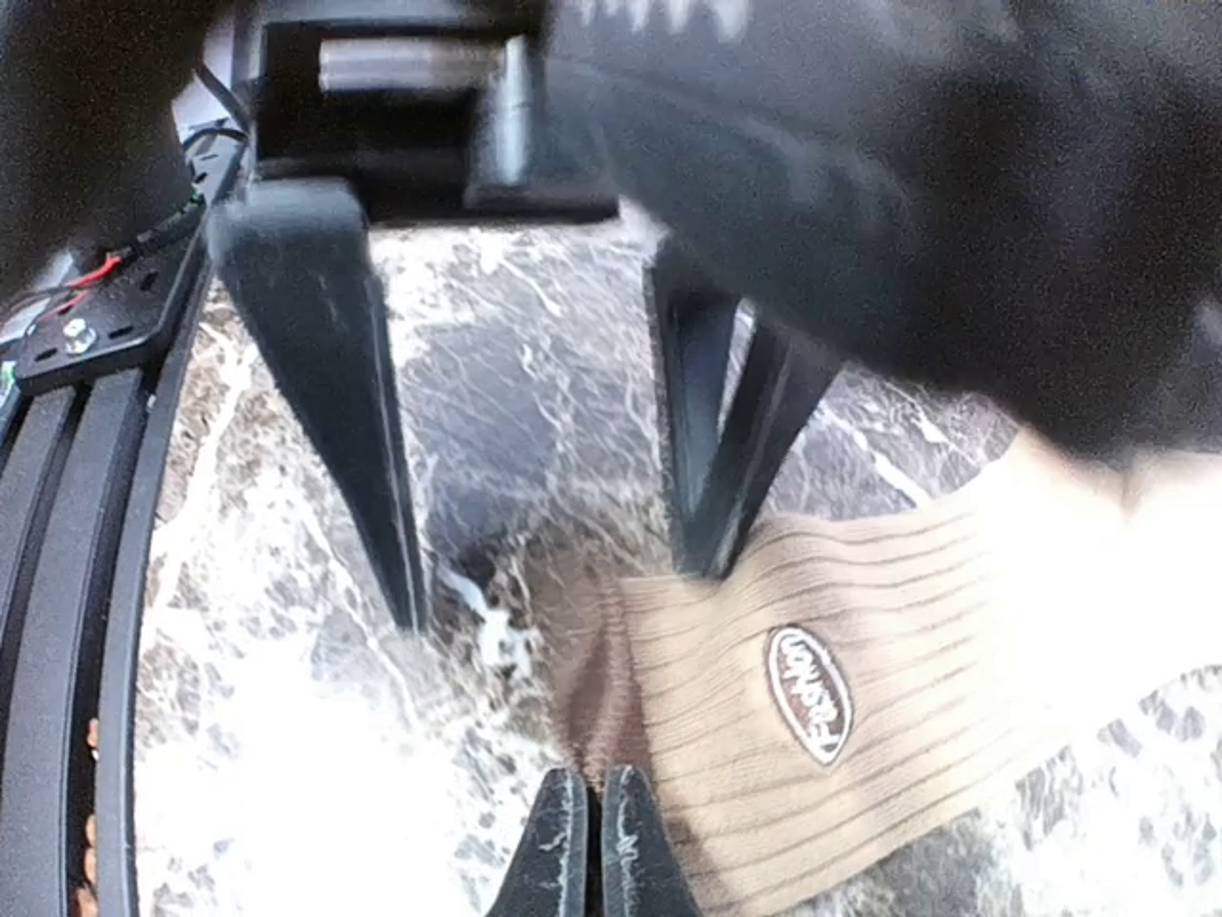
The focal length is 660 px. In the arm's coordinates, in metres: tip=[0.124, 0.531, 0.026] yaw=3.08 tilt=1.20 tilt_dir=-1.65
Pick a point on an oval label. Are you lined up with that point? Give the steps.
Oval label: at (808, 686)
Where the gripper would land, going straight down: (593, 815)
Gap right in the image ≈ 0.045 m
Gap up in the image ≈ 0.025 m
Image right, in the arm's axes = (cos(yaw), sin(yaw)) = (cos(3.08), sin(3.08)) = (-0.998, 0.062)
Image up, in the arm's axes = (-sin(yaw), cos(yaw)) = (-0.062, -0.998)
Move = gap right · image right + gap up · image up = 0.045 · (-0.998, 0.062) + 0.025 · (-0.062, -0.998) = (-0.046, -0.022) m
New position = tip + move = (0.124, 0.531) + (-0.046, -0.022) = (0.078, 0.509) m
Length of the move = √((-0.046)² + (-0.022)²) = 0.051 m
Lined up (within 0.02 m)? 0.051 ≥ 0.02, so no
